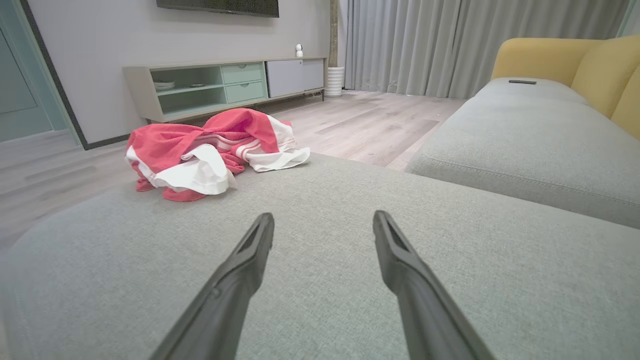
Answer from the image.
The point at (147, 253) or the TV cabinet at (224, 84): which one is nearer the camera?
the point at (147, 253)
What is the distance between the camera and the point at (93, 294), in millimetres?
224 millimetres
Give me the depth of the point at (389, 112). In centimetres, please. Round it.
253 centimetres
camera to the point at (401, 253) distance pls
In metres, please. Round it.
0.08 metres
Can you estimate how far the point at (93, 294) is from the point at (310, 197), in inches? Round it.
10 inches
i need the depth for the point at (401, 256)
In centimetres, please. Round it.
8 centimetres
